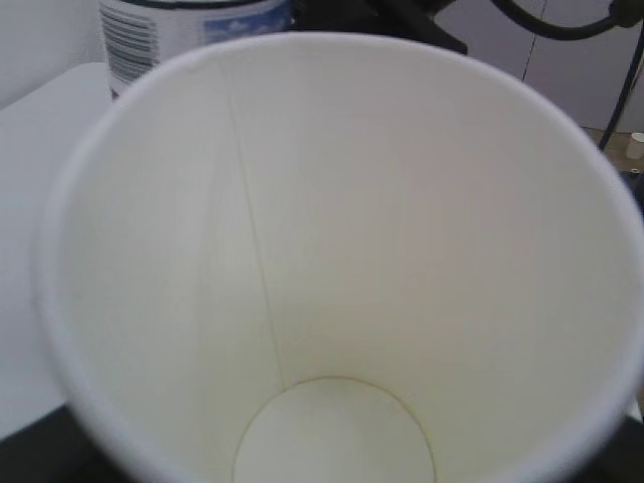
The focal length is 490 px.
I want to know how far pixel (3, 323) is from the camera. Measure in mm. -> 320 millimetres
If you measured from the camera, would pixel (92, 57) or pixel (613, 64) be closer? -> pixel (92, 57)
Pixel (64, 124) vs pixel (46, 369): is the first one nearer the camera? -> no
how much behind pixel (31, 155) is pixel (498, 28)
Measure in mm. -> 1017 millimetres
